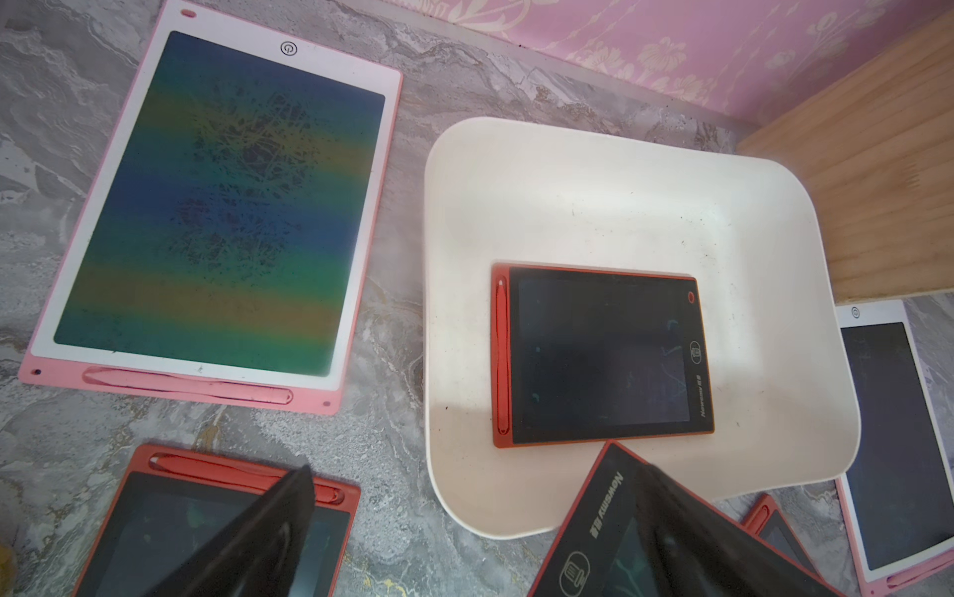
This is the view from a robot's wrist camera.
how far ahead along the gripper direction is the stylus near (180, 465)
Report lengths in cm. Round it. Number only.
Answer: 9
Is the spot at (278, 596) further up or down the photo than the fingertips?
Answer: down
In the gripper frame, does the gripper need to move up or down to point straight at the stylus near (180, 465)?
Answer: down
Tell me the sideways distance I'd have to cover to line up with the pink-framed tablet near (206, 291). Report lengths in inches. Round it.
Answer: 7 left
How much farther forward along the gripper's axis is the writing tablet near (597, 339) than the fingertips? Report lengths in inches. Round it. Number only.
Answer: 8
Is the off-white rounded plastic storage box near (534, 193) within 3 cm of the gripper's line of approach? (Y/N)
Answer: N
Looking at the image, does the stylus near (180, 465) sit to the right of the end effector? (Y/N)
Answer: N
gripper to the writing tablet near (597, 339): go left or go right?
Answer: right
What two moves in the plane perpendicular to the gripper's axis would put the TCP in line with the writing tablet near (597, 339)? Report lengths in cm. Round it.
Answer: 11 right and 8 down
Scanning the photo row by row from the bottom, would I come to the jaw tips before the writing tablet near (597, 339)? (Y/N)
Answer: Y
